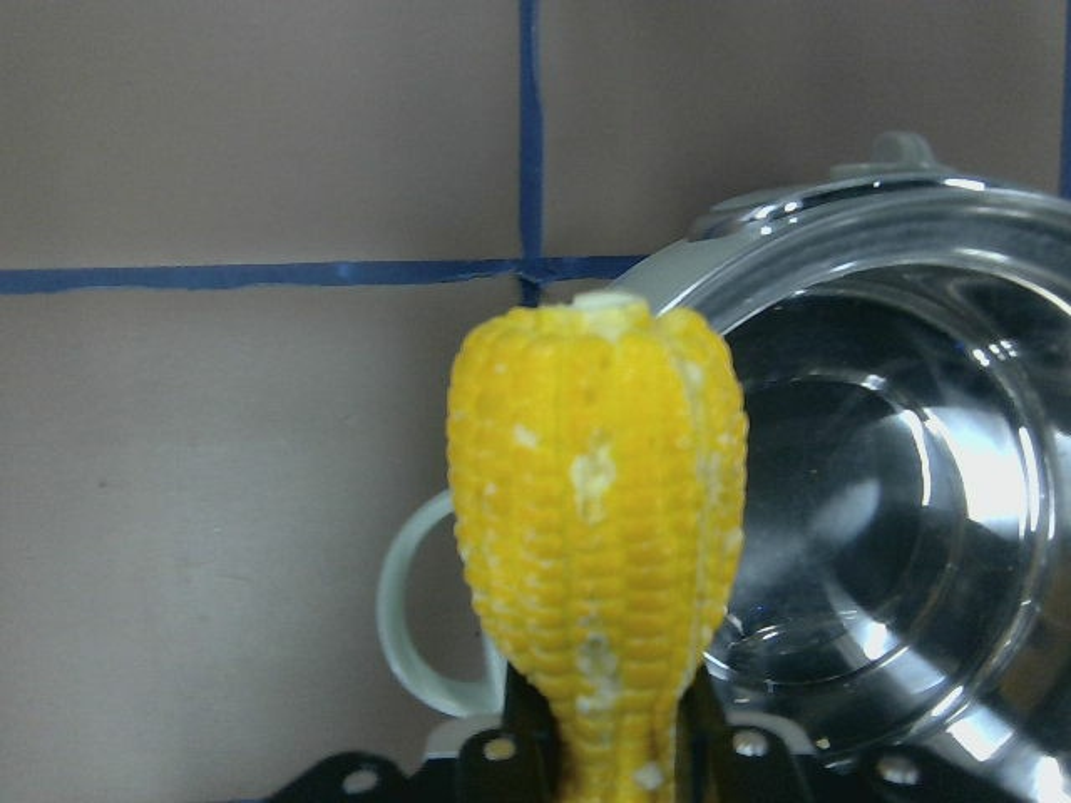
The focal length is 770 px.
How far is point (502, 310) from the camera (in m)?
0.329
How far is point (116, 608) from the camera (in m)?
0.339
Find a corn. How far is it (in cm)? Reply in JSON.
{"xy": [596, 425], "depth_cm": 12.7}
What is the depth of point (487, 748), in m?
0.113
